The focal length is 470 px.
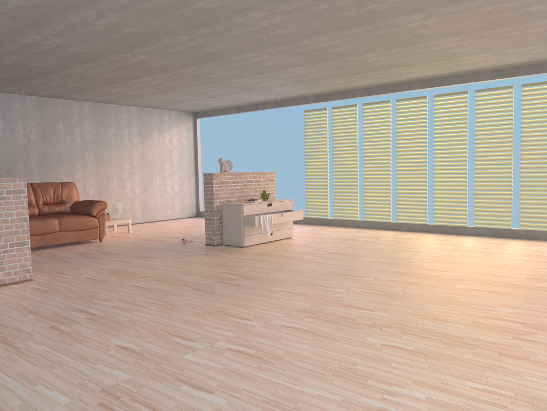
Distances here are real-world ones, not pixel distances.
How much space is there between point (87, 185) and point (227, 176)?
12.0 ft

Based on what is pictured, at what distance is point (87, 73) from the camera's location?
21.5 feet

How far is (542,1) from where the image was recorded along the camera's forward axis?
409cm

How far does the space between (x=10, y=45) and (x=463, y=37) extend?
4.89 meters

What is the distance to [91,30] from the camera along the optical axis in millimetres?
4613

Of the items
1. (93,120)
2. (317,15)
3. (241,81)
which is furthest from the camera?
(93,120)

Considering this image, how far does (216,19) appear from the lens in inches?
172

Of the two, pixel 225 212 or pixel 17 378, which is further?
pixel 225 212

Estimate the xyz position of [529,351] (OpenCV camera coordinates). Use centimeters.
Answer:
(148, 84, 273)

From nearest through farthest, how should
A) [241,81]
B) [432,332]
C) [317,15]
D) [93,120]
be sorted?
[432,332] < [317,15] < [241,81] < [93,120]

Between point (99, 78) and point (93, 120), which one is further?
point (93, 120)

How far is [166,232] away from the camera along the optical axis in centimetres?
855

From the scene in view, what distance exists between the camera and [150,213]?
1033cm

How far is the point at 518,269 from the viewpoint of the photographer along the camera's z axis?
4.86 metres

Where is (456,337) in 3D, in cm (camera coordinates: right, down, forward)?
(115, 83, 298)

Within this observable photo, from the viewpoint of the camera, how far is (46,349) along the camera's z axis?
2.93m

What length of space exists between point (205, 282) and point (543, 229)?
16.4 feet

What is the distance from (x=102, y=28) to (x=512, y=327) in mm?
4321

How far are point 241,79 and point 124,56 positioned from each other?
6.74 feet

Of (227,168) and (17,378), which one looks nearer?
(17,378)

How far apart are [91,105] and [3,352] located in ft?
23.5

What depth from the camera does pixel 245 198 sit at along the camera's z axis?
23.9 feet

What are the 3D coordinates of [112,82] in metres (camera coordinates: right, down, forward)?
(-2.46, -1.88, 7.24)
